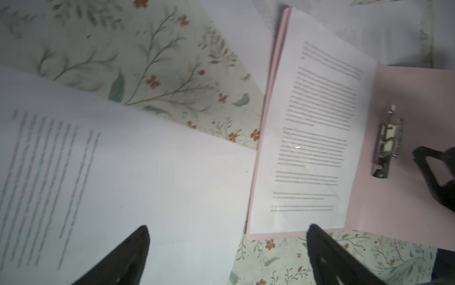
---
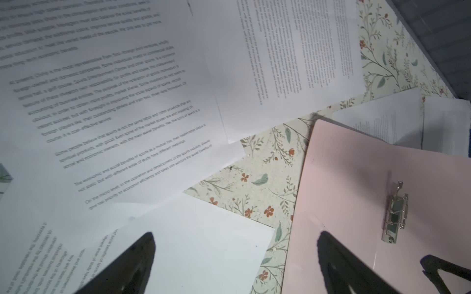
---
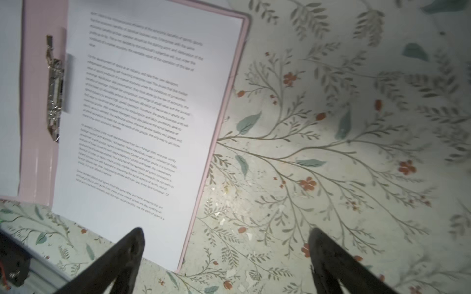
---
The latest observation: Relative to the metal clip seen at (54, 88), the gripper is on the right.
